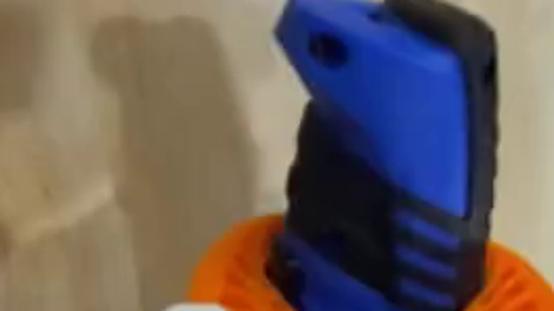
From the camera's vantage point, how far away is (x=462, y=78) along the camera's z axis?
141 millimetres

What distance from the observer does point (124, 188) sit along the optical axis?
24.5 cm

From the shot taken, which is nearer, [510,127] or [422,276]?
[422,276]

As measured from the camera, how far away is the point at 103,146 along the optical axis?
23.9 centimetres

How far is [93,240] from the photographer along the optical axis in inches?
9.48

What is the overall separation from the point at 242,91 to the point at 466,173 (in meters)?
0.13

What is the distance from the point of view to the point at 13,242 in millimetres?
226

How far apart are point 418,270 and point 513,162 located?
0.24 meters

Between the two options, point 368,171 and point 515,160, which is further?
point 515,160

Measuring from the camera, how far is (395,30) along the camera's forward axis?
0.15 meters

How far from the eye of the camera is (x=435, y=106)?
0.14 m

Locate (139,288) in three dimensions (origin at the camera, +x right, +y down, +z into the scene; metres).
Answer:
(-0.044, 0.043, 0.254)

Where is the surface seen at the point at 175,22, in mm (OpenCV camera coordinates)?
(-31, -41, 247)

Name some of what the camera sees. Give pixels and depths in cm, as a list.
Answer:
- screwdriver (385, 190): 15.0 cm

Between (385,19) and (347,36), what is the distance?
0.035 ft

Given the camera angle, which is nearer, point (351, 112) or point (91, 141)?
point (351, 112)

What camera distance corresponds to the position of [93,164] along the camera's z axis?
0.24 m

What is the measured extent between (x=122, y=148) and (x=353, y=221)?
0.353ft
